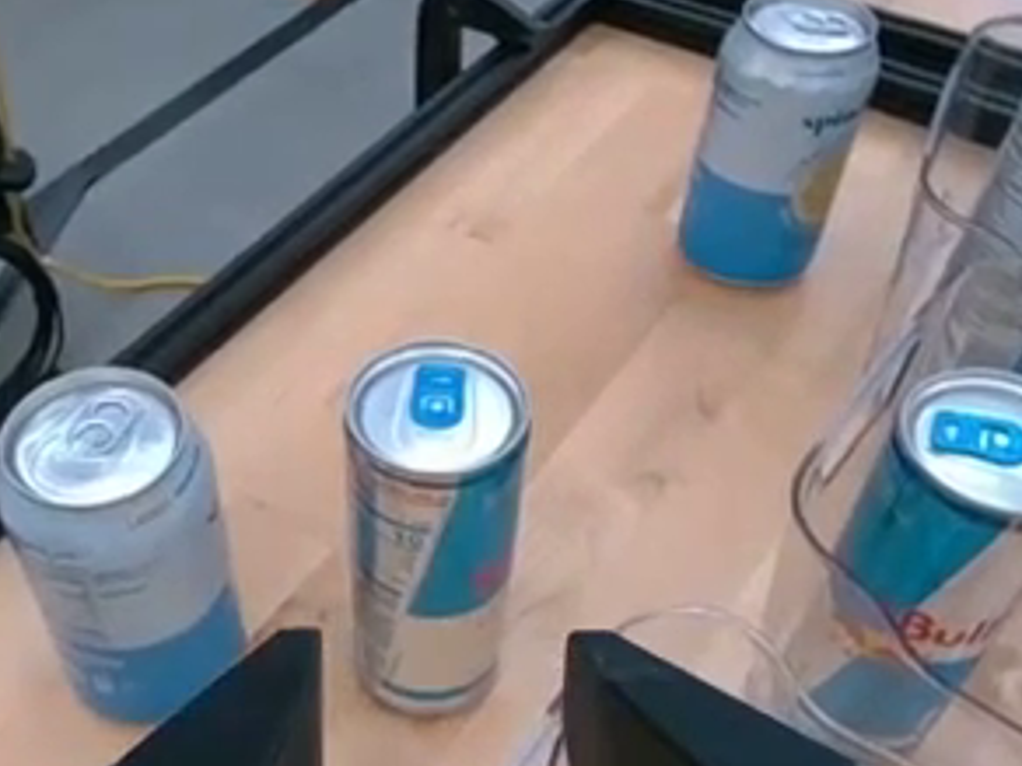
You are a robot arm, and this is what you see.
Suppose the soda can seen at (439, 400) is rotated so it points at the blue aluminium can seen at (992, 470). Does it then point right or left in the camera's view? right
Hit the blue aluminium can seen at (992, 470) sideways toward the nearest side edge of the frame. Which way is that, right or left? right
